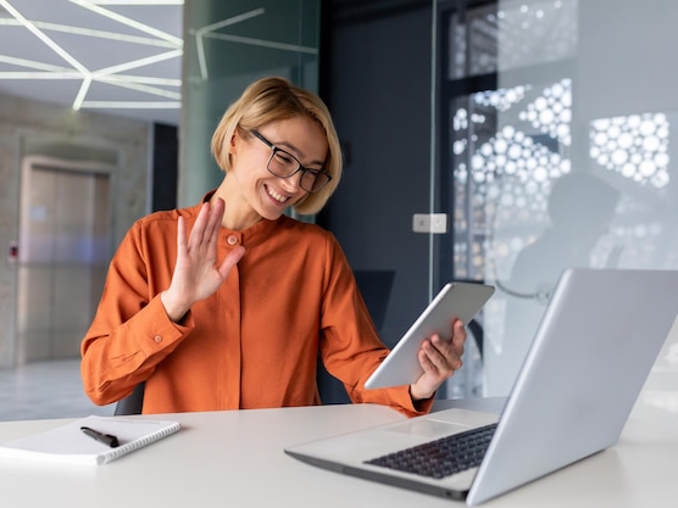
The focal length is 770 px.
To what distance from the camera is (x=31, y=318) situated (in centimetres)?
889

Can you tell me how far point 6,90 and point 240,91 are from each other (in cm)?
509

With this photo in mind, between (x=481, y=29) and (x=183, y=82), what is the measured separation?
1.57m

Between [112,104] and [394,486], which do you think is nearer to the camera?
[394,486]

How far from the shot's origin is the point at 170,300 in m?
1.39

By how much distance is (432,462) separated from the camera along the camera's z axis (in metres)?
0.94

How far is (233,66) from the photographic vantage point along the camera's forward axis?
13.3ft

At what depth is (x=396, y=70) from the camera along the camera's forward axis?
401 cm

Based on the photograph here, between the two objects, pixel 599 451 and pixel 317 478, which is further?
pixel 599 451

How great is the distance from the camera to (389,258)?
3988 millimetres

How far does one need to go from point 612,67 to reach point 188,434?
101 inches

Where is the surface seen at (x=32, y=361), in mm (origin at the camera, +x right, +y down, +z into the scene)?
(-3508, 1228, 8875)

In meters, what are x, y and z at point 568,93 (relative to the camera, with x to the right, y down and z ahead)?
(0.96, -0.68, 3.23)

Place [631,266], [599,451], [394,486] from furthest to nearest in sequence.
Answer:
[631,266] → [599,451] → [394,486]

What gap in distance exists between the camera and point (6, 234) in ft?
27.0

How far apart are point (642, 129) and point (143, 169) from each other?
308 inches

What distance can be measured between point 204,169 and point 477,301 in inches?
114

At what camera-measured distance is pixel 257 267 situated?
1.75m

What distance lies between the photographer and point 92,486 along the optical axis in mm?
890

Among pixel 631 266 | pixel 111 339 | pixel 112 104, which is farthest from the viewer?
pixel 112 104

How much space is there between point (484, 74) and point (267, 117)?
202 cm

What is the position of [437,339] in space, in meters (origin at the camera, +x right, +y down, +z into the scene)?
(0.17, 0.15, 1.32)

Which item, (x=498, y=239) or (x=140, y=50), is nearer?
(x=498, y=239)
